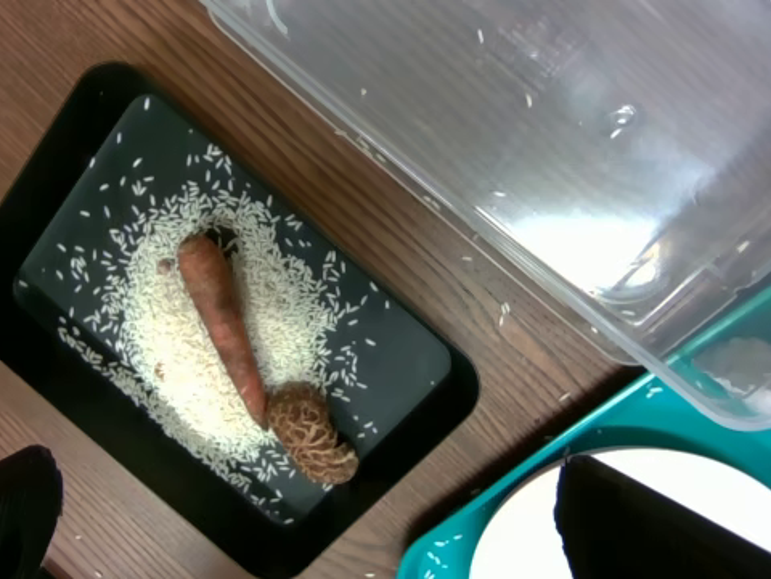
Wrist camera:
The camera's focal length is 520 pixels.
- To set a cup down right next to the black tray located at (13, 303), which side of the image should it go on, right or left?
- left
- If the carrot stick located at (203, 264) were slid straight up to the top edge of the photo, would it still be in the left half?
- yes
